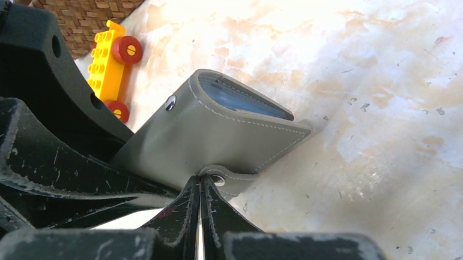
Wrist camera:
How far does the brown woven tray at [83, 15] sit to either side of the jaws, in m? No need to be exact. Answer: Left by 0.13m.
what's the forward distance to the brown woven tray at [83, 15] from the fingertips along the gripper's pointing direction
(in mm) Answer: Around 209mm.
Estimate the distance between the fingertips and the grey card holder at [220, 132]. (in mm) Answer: Around 48mm.
